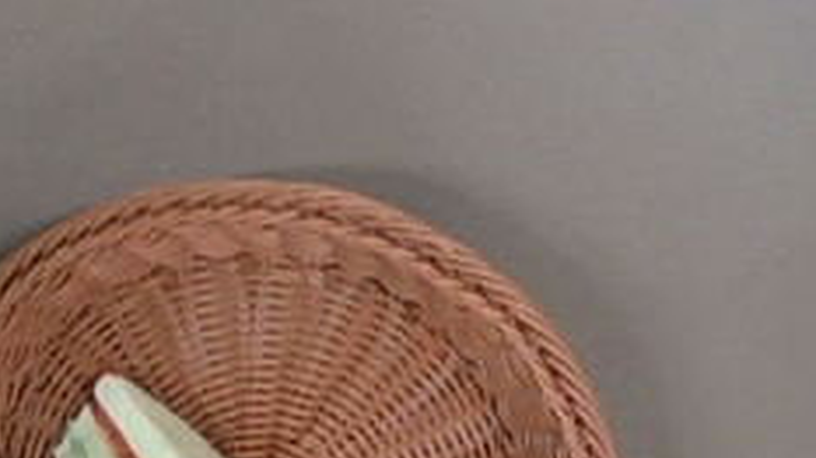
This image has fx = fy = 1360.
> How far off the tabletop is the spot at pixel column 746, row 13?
0.000 meters
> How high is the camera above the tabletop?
0.551 meters
